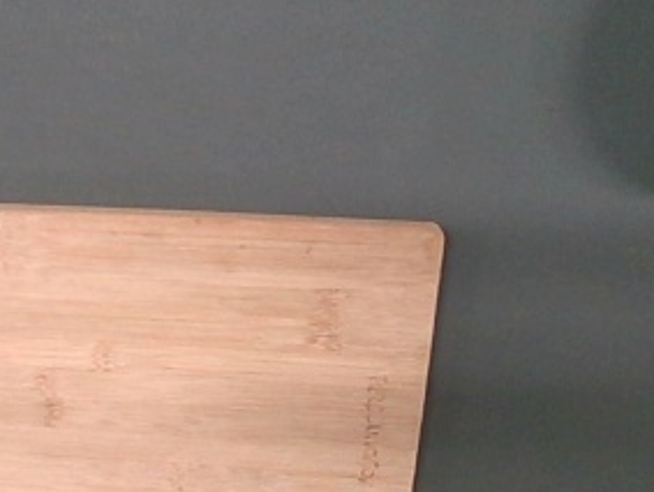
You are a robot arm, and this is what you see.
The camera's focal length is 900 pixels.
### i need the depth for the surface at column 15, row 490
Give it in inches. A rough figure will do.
About 20 inches.

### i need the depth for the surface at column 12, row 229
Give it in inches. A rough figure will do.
About 18 inches.

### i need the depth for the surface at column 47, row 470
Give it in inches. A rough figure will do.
About 20 inches.

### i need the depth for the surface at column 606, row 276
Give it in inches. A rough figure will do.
About 20 inches.

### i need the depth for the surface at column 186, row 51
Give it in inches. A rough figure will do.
About 18 inches.

